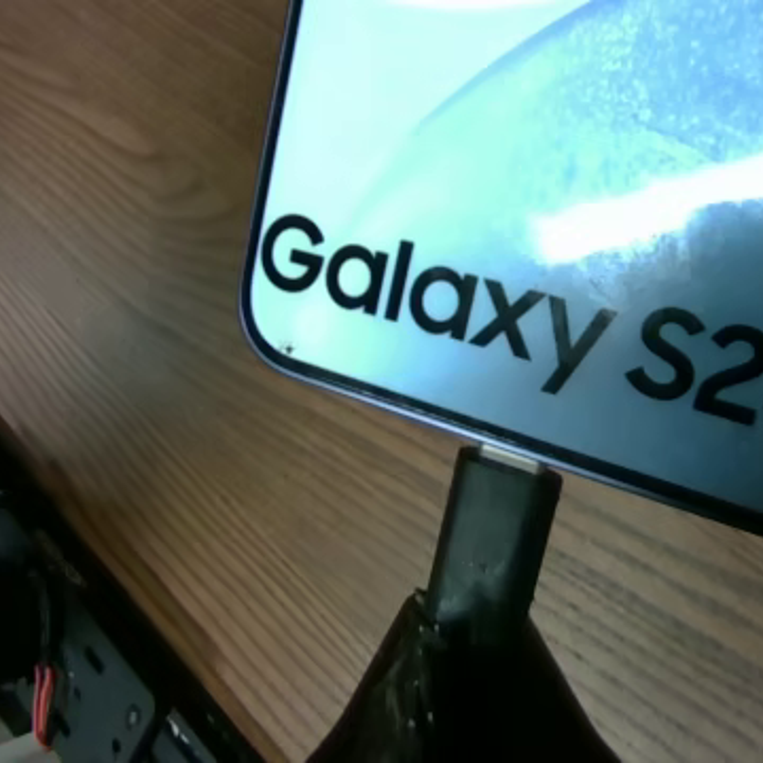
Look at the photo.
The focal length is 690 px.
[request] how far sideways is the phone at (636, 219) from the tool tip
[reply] right by 1.5 centimeters
